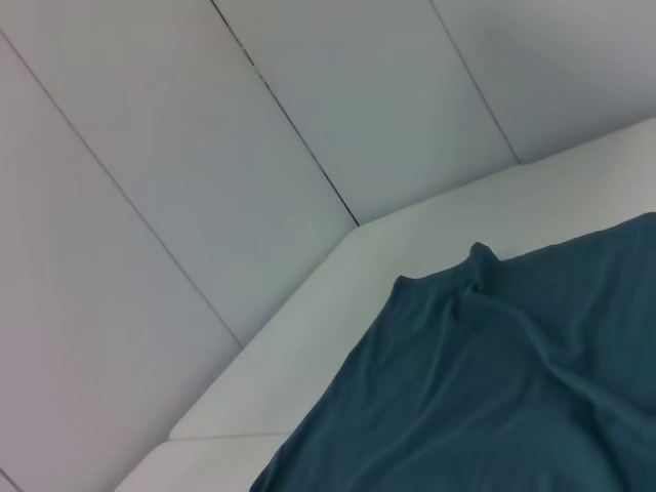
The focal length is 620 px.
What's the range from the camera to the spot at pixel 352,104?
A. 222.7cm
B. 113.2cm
B
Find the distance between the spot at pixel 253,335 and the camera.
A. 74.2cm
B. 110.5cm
B
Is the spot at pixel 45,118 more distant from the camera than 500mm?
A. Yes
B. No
A
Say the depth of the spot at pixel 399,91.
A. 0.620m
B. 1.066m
B
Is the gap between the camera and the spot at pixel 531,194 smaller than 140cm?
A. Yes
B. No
A
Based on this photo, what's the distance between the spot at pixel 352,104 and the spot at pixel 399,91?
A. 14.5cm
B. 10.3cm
B
